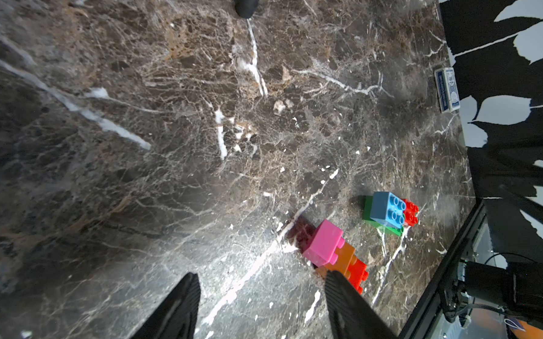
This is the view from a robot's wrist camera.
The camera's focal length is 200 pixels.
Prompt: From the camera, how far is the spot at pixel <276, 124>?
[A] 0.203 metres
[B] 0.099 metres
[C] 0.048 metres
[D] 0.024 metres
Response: A

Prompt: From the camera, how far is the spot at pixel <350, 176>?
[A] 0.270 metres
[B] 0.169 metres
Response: A

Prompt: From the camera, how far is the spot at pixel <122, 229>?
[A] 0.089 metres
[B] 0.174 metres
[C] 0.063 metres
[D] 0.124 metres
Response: D

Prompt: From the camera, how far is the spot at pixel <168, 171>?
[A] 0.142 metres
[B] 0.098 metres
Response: A

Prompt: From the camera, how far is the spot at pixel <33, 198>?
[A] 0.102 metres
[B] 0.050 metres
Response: A

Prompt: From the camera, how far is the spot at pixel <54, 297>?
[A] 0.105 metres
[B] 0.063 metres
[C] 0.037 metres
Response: A

